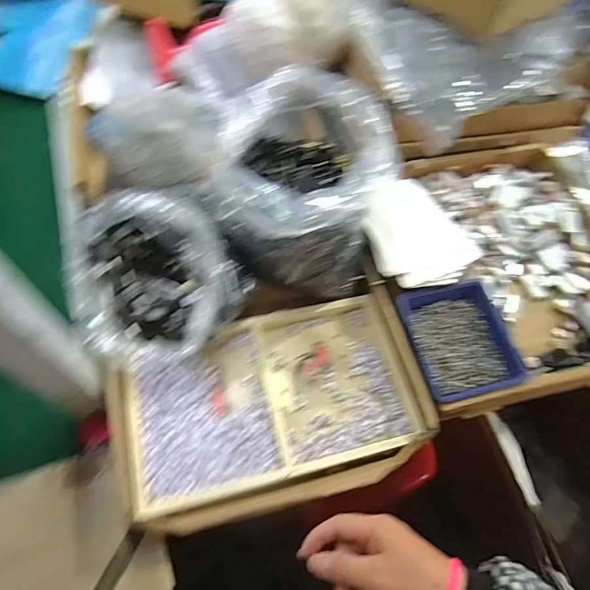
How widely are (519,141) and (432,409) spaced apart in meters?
0.475

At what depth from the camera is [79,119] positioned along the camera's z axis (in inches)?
26.88

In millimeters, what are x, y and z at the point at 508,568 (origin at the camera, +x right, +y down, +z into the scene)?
(157, 201, 316)

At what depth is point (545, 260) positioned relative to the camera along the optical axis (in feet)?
2.106

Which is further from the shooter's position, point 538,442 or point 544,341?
point 538,442

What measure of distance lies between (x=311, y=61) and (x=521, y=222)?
40.2 cm

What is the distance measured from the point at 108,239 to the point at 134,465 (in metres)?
0.267

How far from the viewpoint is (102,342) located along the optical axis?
47.1 centimetres

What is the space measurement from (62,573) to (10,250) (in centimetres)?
56.6

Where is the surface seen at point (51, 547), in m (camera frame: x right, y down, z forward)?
(-0.253, 0.262, 0.445)

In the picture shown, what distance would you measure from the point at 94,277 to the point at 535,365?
0.579 m

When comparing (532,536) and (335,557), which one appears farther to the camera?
(532,536)

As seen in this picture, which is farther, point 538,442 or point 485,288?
point 538,442

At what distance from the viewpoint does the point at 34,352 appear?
341 mm

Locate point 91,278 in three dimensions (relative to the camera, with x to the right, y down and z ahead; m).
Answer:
(-0.245, -0.020, 0.515)

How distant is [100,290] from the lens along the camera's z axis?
1.702 ft

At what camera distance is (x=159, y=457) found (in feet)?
1.540

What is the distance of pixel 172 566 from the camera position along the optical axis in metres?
0.449

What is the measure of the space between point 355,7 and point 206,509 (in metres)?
0.667

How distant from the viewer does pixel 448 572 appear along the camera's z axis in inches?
12.78

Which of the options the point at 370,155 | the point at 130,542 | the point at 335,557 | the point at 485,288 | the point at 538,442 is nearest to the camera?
the point at 335,557

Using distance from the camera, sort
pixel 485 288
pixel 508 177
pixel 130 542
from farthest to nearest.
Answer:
pixel 508 177 → pixel 485 288 → pixel 130 542

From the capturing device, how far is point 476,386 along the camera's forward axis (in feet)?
1.723
